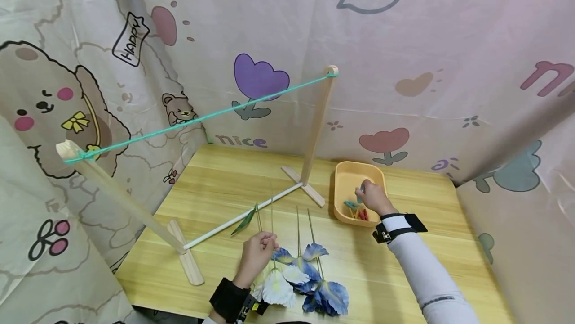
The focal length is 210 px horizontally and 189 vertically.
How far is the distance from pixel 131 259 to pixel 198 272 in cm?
19.0

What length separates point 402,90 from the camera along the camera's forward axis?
0.501m

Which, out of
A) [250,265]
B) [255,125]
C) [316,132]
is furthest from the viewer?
[255,125]

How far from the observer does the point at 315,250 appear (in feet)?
1.711

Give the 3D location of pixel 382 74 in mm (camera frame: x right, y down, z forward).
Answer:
(224, -222, 470)

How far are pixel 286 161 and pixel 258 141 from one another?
140 millimetres

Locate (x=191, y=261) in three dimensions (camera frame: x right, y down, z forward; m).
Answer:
(-0.248, 0.292, 0.550)

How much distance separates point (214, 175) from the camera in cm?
75.7

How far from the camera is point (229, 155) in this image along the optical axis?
829 millimetres

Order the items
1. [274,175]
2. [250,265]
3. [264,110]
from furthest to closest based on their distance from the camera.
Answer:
[274,175] → [264,110] → [250,265]

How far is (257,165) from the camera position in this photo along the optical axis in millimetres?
800

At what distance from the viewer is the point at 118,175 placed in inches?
20.37

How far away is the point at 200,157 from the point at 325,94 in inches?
23.50

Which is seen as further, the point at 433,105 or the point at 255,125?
the point at 255,125

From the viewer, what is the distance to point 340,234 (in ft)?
2.050

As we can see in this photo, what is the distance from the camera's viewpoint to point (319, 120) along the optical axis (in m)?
0.477

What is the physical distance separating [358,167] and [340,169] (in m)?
0.058

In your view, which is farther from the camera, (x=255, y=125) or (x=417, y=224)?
(x=255, y=125)

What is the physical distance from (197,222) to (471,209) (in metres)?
0.868

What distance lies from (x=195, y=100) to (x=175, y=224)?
1.362 ft

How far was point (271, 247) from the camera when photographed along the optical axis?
0.462 metres

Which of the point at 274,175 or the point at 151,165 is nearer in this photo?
the point at 151,165

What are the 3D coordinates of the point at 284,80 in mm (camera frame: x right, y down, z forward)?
(0, -228, 517)
